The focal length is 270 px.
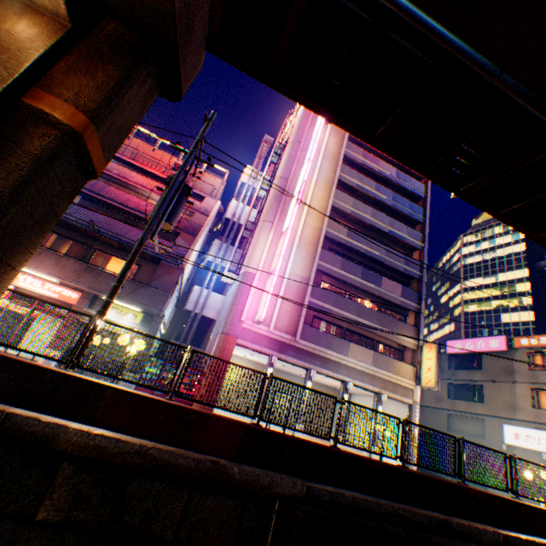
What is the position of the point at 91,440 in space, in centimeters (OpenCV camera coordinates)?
(-336, 311, 506)

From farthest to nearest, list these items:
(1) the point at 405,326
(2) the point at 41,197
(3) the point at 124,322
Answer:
(1) the point at 405,326
(3) the point at 124,322
(2) the point at 41,197

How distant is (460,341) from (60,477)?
34.5 meters

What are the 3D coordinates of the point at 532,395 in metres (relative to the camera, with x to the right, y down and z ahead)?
(21.43, 10.10, 22.52)

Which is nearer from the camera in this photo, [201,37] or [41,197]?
[41,197]

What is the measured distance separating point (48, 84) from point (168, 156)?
24412 mm

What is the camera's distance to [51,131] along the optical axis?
4.46m

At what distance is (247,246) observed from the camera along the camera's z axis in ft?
71.6

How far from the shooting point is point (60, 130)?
14.9 ft

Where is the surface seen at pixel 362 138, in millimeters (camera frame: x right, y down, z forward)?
(2704, -4076, 8281)

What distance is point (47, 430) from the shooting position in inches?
193

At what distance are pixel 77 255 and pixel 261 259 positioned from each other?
1132cm

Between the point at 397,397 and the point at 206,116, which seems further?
the point at 397,397

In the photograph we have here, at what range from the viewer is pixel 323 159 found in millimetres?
24984

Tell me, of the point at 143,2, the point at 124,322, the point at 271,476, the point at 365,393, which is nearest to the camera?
the point at 143,2

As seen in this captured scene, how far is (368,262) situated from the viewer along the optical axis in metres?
24.6

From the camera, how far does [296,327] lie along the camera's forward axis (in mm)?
18969

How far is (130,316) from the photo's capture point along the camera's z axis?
1570 centimetres

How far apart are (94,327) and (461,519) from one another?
10.7 metres

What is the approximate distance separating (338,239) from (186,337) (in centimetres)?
1758

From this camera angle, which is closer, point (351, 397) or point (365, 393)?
point (365, 393)

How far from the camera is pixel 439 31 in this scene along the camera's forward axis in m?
4.96

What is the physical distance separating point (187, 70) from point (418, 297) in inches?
923
